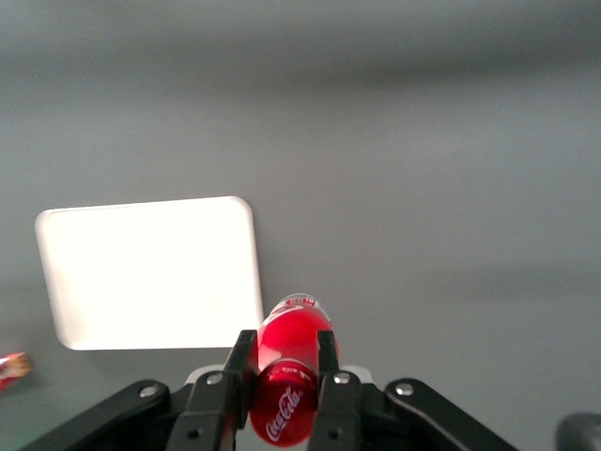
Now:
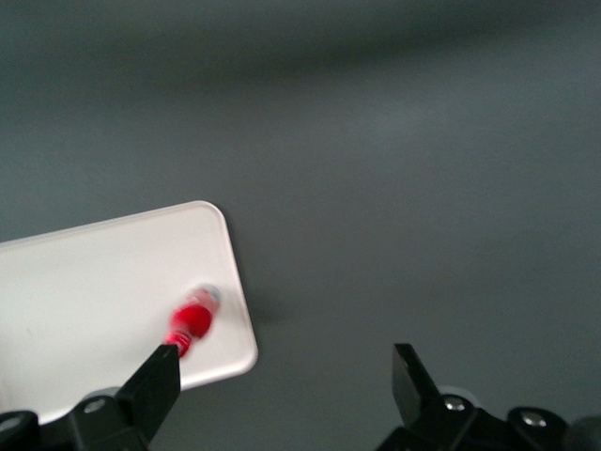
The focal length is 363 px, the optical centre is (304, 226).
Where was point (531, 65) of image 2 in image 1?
[586, 115]
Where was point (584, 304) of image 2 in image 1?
[585, 370]
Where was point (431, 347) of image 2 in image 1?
[410, 371]
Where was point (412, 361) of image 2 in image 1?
on the gripper
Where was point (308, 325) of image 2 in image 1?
hidden
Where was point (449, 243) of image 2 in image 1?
[449, 282]
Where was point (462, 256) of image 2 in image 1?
[460, 296]
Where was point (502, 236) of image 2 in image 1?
[508, 286]
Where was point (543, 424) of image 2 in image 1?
on the gripper
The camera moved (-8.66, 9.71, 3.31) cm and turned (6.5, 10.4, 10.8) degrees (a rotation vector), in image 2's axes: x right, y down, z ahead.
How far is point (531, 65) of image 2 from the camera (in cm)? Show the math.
Same point in image 1: (586, 115)
Lens distortion: small
With the camera's turn undone = (586, 115) rotated by (-6.5, -10.4, -10.8) degrees = (468, 130)
Parallax in y = 130 - 65 = 65 px
Pixels from centre = 130 - 226 = -96 px
Depth = (focal length * move down - pixels from centre * move ahead) / parallax = (363 * 9.71 - (-96) * 3.31) / 65 = (3524.73 - (-317.76)) / 65 = 3842.49 / 65 = 59.1 cm
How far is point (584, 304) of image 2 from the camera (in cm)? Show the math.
Same point in image 1: (585, 370)
Lens distortion: small
With the camera's turn undone = (585, 370) rotated by (-6.5, -10.4, -10.8) degrees = (524, 353)
Parallax in x = 524 - 584 = -60 px
Pixels from centre = 524 - 304 = 220 px
Depth = (focal length * move right - pixels from centre * move ahead) / parallax = (363 * (-8.66) - 220 * 3.31) / (-60) = (-3143.58 - 728.2) / (-60) = -3871.78 / (-60) = 64.5 cm
